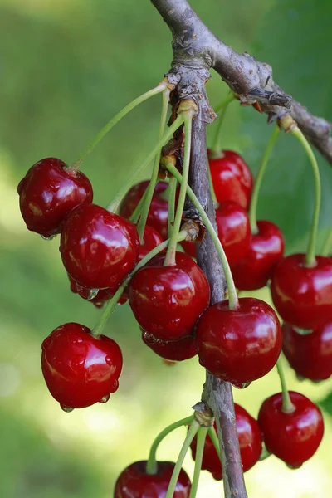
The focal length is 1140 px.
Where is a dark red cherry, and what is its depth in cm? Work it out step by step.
Location: (169, 297)
Opposite edges: (152, 334), (187, 256)
Size in pixels = √((187 - 152)² + (334 - 256)²) = 85 px
True size ≈ 2.2 cm
Depth = focal length × true size / size in pixels = 1140 × 2.2 / 85 = 29.5 cm
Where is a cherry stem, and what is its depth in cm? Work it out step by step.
Location: (153, 171)
Opposite edges: (140, 242), (168, 90)
Size in pixels = √((168 - 140)² + (242 - 90)²) = 155 px
True size ≈ 4.2 cm
Depth = focal length × true size / size in pixels = 1140 × 4.2 / 155 = 30.9 cm
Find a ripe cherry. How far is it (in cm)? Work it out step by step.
Location: (80, 366)
Opposite edges: (56, 329), (104, 402)
Size in pixels = √((104 - 56)² + (402 - 329)²) = 87 px
True size ≈ 2.3 cm
Depth = focal length × true size / size in pixels = 1140 × 2.3 / 87 = 30.1 cm
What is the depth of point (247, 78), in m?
0.331
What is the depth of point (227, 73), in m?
0.328
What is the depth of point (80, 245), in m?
0.288
